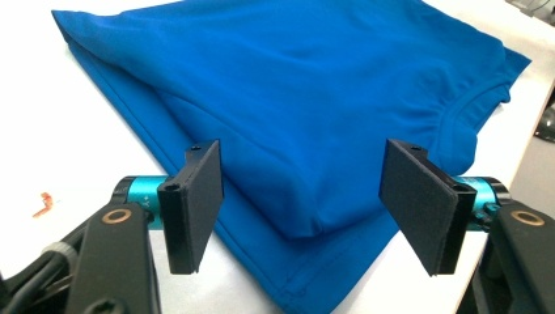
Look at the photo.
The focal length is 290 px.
Are the camera and point column 394, row 281 separated by more than 3.4 inches?
yes

Point column 407, row 33 farther than point column 464, row 110 by? (Unit: inches)
2.2 inches

Find the distance between point column 70, row 155 and the camera. (Unit: inches)
5.1 inches

How far from the camera would you say point column 11, row 136 is? (Unit: inches)
5.0 inches

Checking: how far is point column 276, row 156 from my camera right now? (Unit: inches)
5.3 inches

How long would a straight line from point column 464, row 110 to point column 276, row 156 be? (Unit: inches)
6.6 inches

Estimate how far from the lens point column 46, row 117 is. (Unit: inches)
5.4 inches

